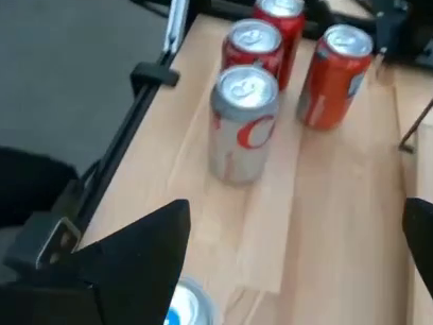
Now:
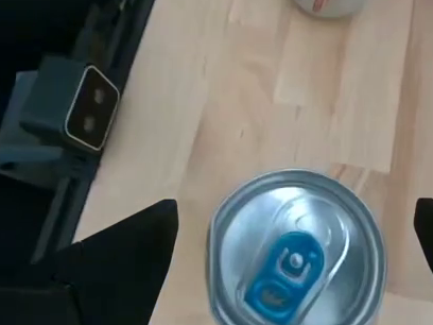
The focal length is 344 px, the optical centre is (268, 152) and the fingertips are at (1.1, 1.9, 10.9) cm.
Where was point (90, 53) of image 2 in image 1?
[65, 208]
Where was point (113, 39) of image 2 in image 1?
[81, 199]
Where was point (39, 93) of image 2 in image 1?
[22, 239]
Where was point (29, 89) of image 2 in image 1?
[13, 238]
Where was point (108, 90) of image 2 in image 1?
[72, 235]
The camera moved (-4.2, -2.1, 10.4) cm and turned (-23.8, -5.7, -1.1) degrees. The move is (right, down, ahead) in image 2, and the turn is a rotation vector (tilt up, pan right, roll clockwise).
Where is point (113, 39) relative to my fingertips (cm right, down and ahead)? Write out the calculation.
Same point in image 1: (81, 199)
Lens distortion: small, but the point shifts too little to triangulate reliably
Estimated depth ≈ 23.3 cm
Right of the camera = (x - centre x) × depth / focal length = (113 - 268) × 23.3 / 344 = -10.5 cm
Down from the camera = (y - centre y) × depth / focal length = (39 - 152) × 23.3 / 344 = -7.7 cm
From the fingertips = (right, down, depth) - fingertips = (-10.5, -7.7, 23.3) - (1.1, 1.9, 10.9) = (-11.6, -9.6, 12.4) cm
Between the fingers? no
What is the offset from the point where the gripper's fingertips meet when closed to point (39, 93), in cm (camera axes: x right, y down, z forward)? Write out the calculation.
Same point in image 1: (22, 239)
Lens distortion: small
With the camera's turn undone = (22, 239) rotated by (23.8, 5.7, 1.1) degrees = (73, 89)
Disparity in x = 73 - 39 = 34 px
Pixels from centre = 73 - 268 = -195 px
Depth = (focal length × move right - pixels from centre × move ahead) / disparity = (344 × (-4.2) - (-195) × 10.4) / 34 = (-1444.8 - (-2028)) / 34 = 583.2 / 34 = 17.2 cm
Right of the camera = (x - centre x) × depth / focal length = (39 - 268) × 17.2 / 344 = -11.4 cm
Down from the camera = (y - centre y) × depth / focal length = (93 - 152) × 17.2 / 344 = -2.9 cm
From the fingertips = (right, down, depth) - fingertips = (-11.4, -2.9, 17.2) - (1.1, 1.9, 10.9) = (-12.5, -4.8, 6.3) cm
Between the fingers? no
